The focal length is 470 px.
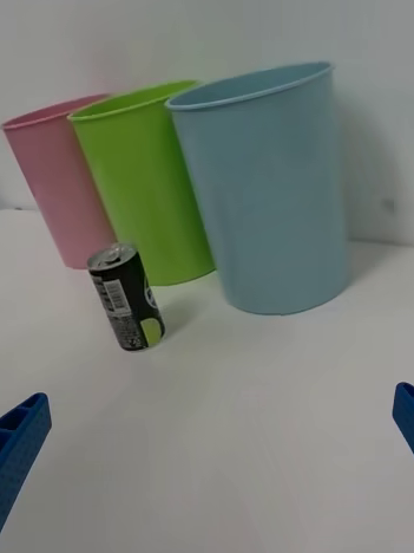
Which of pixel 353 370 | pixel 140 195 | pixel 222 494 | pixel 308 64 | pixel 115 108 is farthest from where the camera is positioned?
pixel 115 108

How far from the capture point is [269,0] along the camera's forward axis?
498 mm

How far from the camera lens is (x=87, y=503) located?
0.338m

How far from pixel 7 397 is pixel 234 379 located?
236mm

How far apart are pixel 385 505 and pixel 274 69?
426 millimetres

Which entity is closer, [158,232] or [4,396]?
[4,396]

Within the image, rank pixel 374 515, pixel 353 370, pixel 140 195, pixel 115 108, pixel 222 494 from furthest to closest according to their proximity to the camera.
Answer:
pixel 115 108 → pixel 140 195 → pixel 353 370 → pixel 222 494 → pixel 374 515

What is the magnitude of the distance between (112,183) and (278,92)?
0.247m

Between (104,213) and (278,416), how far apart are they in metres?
0.414

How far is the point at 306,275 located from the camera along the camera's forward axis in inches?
18.16

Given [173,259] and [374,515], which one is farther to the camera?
[173,259]

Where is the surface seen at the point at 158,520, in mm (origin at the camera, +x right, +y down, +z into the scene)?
(-32, 164, 313)

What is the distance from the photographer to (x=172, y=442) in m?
0.370

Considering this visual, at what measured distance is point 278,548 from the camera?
0.905ft

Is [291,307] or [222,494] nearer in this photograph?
[222,494]

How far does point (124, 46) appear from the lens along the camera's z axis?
25.65 inches

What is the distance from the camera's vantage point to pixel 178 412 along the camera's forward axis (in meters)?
0.396

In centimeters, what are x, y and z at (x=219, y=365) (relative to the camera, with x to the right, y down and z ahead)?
(1.2, 8.3, 43.7)

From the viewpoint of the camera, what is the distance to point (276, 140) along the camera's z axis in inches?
15.48

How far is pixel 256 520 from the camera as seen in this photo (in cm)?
29.5

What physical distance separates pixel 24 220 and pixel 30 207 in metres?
0.060

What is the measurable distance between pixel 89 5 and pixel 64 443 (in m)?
0.585

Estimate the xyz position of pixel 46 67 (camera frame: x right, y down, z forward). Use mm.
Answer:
(-269, -349, 774)
